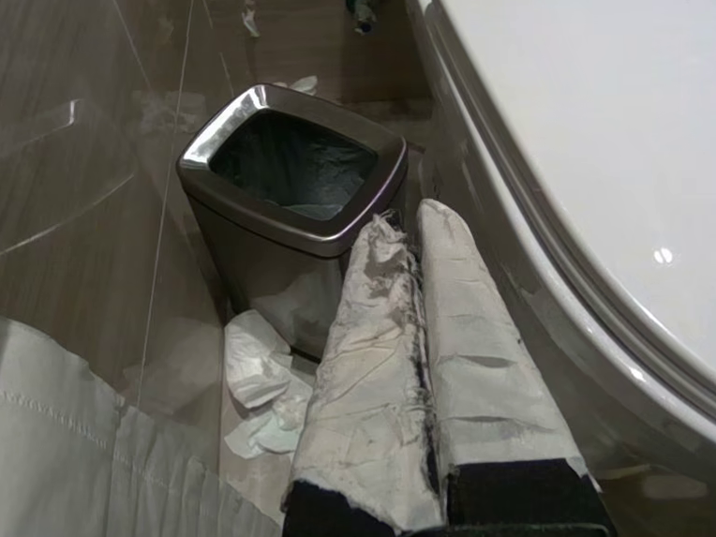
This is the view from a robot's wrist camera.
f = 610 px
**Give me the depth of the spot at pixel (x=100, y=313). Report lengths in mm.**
The depth is 420 millimetres.

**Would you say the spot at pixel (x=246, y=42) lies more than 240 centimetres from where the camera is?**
no

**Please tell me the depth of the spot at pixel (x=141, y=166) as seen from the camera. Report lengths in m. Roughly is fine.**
Depth: 0.54 metres.

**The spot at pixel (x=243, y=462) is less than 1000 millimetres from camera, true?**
yes

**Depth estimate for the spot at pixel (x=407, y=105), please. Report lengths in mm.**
Close to 1082 millimetres.

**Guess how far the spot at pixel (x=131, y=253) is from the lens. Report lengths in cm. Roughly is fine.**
Looks like 50 centimetres.

